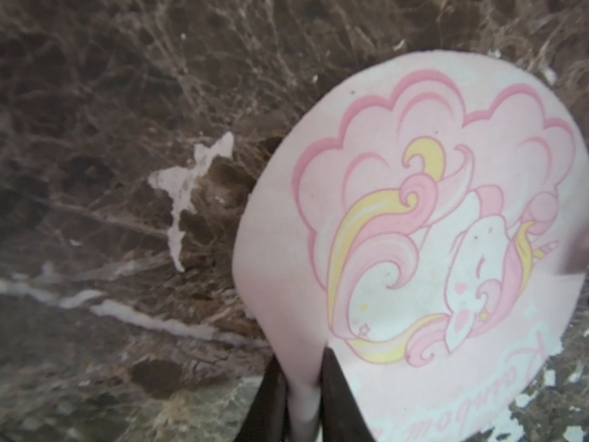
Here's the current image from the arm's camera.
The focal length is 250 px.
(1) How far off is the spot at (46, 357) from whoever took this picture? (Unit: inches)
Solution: 3.2
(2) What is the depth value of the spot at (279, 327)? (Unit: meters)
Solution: 0.090
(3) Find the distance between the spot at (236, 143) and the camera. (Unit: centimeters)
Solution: 7.6
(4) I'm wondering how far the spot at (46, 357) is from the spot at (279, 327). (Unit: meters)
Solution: 0.073
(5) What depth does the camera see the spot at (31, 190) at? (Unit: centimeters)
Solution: 7.0
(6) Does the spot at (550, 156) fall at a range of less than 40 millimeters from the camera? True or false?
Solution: false
